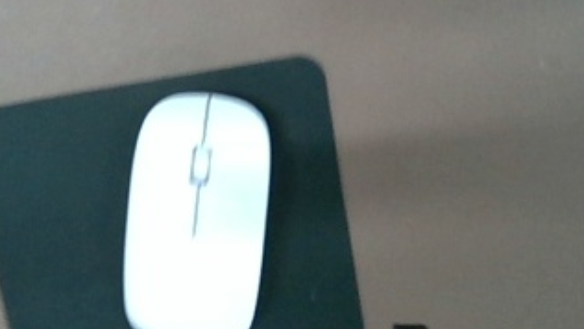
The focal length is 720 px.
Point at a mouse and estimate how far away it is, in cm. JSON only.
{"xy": [200, 185], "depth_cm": 29.6}
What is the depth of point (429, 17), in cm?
30.2
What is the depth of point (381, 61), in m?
0.306
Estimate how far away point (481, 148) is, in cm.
30.7
